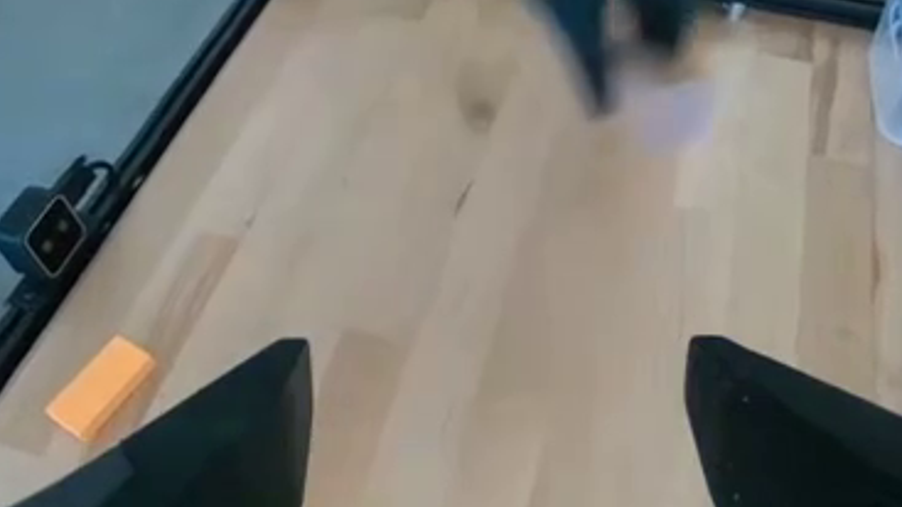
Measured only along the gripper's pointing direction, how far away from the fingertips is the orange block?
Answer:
32.6 cm
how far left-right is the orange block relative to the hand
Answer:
left 22.3 cm
